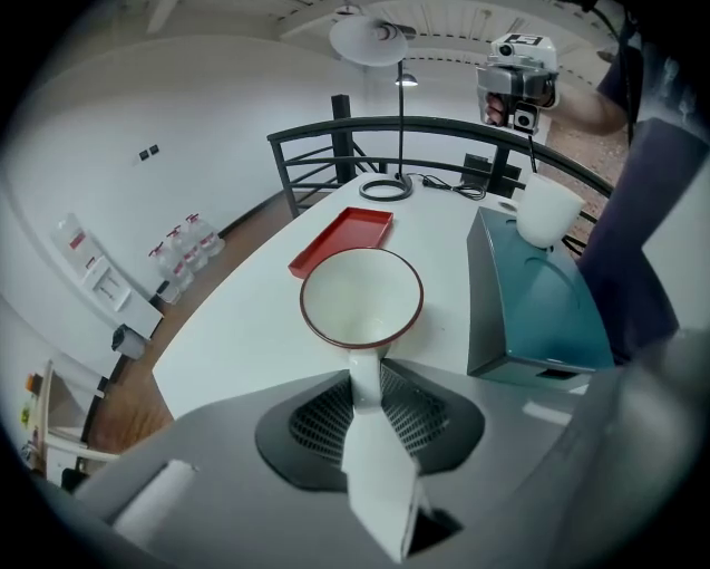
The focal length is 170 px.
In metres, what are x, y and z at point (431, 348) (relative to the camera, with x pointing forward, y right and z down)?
(0.162, 0.081, 0.068)

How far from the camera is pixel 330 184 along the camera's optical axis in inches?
42.12

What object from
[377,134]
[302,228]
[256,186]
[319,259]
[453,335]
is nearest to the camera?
[453,335]

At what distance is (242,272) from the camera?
0.266m

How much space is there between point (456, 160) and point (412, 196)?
409.1cm

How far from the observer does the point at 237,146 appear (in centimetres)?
153.5

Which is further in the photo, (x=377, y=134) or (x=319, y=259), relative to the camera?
(x=377, y=134)

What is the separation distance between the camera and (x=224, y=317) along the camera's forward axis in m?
0.208

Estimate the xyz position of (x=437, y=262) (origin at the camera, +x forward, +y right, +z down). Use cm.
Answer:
(24.2, 12.7, -3.3)

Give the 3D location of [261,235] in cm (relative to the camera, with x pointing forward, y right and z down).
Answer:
(183.6, -112.6, -57.8)

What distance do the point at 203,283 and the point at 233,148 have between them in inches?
67.27

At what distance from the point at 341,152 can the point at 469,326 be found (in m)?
2.141

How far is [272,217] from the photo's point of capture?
213.0 cm

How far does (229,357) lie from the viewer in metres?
0.170

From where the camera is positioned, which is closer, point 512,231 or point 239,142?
point 512,231

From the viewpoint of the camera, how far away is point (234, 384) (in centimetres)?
14.9

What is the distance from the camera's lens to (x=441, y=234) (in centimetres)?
28.9

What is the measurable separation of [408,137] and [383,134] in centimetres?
58.2

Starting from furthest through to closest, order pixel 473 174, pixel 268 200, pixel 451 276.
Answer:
pixel 268 200 > pixel 473 174 > pixel 451 276

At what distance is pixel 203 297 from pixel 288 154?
2360 millimetres

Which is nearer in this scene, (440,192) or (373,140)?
(440,192)

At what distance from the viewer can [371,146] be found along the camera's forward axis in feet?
10.756

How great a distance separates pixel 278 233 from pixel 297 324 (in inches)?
9.12
